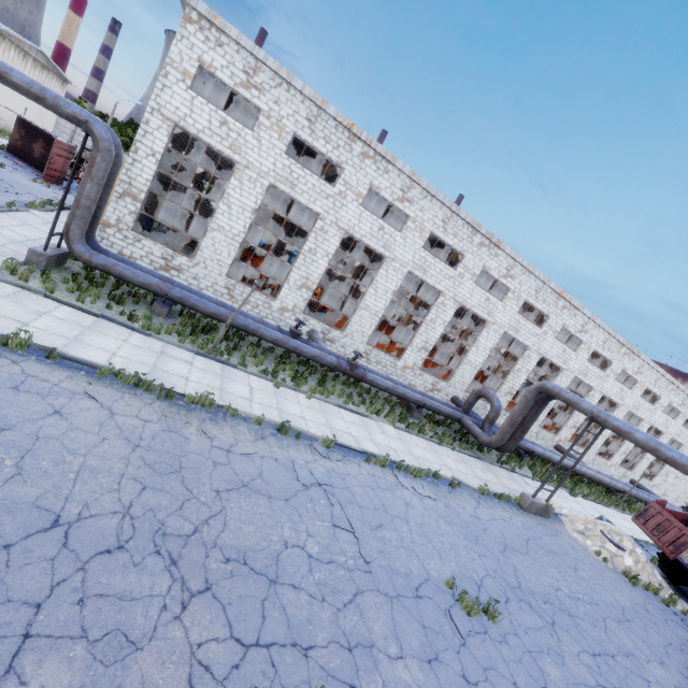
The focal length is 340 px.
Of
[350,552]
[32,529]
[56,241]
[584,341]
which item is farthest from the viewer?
[584,341]

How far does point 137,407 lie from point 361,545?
6.00 metres

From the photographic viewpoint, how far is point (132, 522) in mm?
5469

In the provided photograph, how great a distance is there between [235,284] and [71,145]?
19.4m

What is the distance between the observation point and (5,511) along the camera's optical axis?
4.70 m

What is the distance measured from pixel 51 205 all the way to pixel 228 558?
23.1 meters

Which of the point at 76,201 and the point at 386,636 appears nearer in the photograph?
the point at 386,636

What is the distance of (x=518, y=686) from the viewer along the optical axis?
21.2 feet

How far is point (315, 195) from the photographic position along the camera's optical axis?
17.5 metres

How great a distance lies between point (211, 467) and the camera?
24.6 ft

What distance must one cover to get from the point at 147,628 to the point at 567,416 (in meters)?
34.5

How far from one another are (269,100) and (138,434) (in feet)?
50.6

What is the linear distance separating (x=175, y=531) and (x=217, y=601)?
1321 mm

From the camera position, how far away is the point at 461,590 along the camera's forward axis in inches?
313

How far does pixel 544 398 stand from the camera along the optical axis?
17203mm

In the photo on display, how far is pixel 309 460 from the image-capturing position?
971 centimetres

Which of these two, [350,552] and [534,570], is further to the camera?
[534,570]

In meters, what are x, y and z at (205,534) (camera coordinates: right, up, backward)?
(-2.39, -3.30, -5.95)

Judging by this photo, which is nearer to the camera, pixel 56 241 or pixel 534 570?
pixel 534 570

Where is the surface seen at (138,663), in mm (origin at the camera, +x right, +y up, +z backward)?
(-2391, -3715, -3996)

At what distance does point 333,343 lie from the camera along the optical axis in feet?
68.1

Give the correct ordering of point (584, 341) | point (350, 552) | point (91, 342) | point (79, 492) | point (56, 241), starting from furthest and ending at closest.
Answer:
point (584, 341)
point (56, 241)
point (91, 342)
point (350, 552)
point (79, 492)

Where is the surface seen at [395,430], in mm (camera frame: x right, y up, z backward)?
(2292, -3883, -15438)
